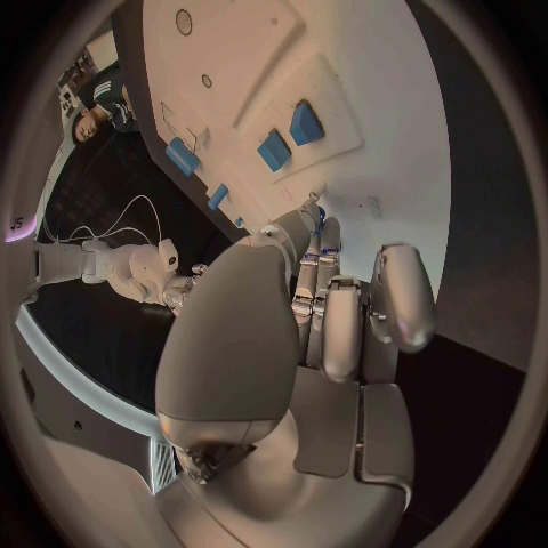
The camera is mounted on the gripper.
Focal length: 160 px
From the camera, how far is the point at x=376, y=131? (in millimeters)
Roughly 65 mm

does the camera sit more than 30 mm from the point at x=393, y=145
Yes

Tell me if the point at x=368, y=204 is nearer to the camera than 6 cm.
No

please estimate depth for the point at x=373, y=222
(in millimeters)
Roughly 118 mm

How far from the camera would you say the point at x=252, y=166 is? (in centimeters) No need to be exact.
Roughly 16 cm

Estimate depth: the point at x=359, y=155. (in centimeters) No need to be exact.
Roughly 8 cm

